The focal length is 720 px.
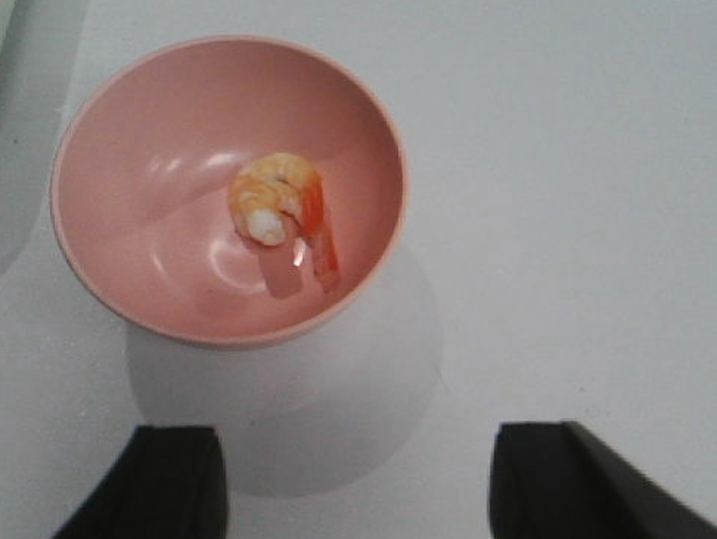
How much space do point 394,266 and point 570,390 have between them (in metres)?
0.093

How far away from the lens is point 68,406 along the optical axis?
0.979 ft

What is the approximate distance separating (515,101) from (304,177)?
0.125m

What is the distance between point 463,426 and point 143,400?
0.135 meters

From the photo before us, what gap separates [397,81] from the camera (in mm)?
373

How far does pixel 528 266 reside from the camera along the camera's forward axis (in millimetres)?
337

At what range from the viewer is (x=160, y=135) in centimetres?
31.2

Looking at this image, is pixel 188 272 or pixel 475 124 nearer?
pixel 188 272

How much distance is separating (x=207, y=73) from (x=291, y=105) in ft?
0.124

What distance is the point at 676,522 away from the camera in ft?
0.268

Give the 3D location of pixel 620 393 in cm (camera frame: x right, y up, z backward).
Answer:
(11.3, -5.3, -31.6)

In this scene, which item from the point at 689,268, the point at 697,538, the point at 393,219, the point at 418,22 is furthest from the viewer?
the point at 418,22

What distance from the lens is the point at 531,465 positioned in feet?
0.323

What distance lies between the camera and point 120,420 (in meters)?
0.298

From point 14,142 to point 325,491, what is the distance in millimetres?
218

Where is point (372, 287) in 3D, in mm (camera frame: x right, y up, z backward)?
(6, -8, -328)

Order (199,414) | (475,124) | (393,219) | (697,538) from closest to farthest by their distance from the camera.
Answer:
(697,538), (393,219), (199,414), (475,124)

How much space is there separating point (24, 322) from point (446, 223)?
193mm

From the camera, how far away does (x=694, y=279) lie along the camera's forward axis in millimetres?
340

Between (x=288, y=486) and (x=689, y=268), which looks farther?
(x=689, y=268)

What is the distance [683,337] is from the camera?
328mm

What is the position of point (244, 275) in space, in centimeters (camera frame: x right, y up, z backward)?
(-4.9, -0.3, -31.3)

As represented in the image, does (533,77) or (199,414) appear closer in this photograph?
(199,414)
